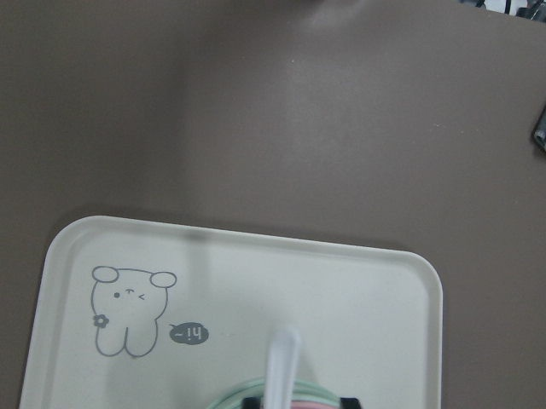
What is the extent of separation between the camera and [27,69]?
0.30m

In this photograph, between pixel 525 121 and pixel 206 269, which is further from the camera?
pixel 525 121

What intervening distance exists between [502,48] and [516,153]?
0.11 meters

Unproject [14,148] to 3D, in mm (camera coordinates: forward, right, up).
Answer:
(294, -192, 43)

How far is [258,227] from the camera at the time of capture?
322 mm

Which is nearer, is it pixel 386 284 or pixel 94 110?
pixel 94 110

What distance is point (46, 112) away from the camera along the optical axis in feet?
0.99

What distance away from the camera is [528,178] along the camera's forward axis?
0.39 m

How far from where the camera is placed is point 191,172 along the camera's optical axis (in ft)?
1.04

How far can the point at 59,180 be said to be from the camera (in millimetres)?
297

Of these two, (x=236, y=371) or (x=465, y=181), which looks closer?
(x=236, y=371)

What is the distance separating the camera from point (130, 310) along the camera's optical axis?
0.29m

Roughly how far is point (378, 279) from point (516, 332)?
0.14 metres

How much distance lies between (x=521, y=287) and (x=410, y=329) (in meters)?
0.12

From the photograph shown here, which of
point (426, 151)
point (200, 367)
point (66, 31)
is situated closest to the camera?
point (200, 367)

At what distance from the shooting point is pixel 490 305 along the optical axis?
0.35 m

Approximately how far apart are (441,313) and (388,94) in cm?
20.2

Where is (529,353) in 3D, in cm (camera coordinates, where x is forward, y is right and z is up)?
(35.5, 23.0, -13.2)

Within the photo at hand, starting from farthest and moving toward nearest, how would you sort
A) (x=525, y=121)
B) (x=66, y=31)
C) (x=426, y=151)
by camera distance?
(x=525, y=121), (x=426, y=151), (x=66, y=31)

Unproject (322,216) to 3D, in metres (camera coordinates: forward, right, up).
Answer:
(0.335, 0.042, -0.008)

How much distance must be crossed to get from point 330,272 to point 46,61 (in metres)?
0.28

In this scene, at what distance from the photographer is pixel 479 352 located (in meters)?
0.34

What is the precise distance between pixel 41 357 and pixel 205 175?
173 mm
